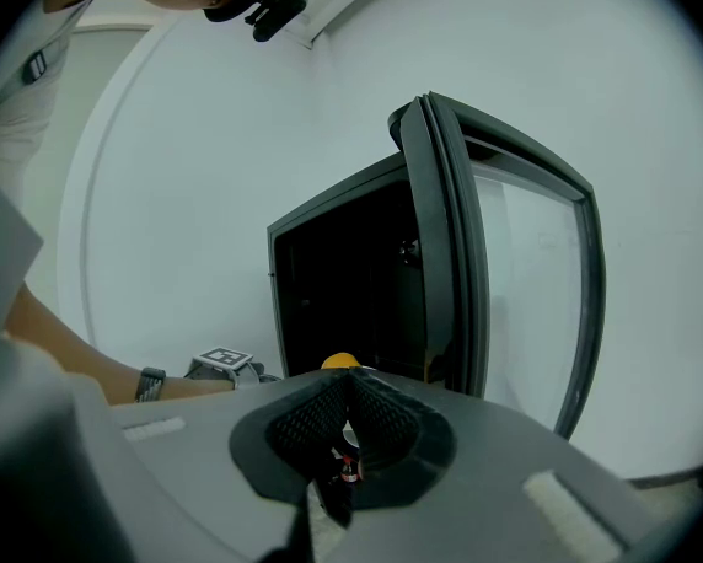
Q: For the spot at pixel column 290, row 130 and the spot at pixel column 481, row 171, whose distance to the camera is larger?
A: The spot at pixel column 290, row 130.
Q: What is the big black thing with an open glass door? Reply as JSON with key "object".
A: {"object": "fridge"}
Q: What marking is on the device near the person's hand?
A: It has a black and white square marker pattern on it.
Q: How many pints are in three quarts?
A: There are six pints in three quarts.
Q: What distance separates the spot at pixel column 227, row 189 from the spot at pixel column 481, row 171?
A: Roughly 709 millimeters.
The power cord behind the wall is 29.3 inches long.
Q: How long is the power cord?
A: 29.3 inches
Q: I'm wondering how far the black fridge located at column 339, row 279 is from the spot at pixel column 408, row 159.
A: Roughly 380 millimeters.
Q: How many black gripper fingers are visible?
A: Two fingers
